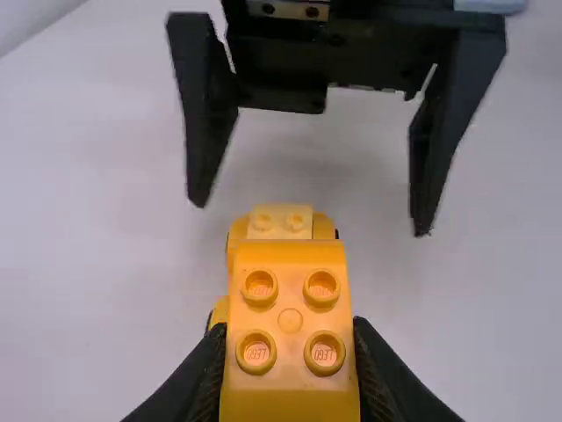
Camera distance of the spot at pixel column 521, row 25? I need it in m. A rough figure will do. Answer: 0.37 meters
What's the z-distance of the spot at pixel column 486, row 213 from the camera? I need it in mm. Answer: 220 millimeters
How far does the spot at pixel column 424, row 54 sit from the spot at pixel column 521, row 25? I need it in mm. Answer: 327 millimeters
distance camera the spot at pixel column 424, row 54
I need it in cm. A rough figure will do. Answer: 15 centimeters
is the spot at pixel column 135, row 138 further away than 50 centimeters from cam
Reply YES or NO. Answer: NO
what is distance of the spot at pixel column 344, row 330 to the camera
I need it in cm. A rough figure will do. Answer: 9 centimeters
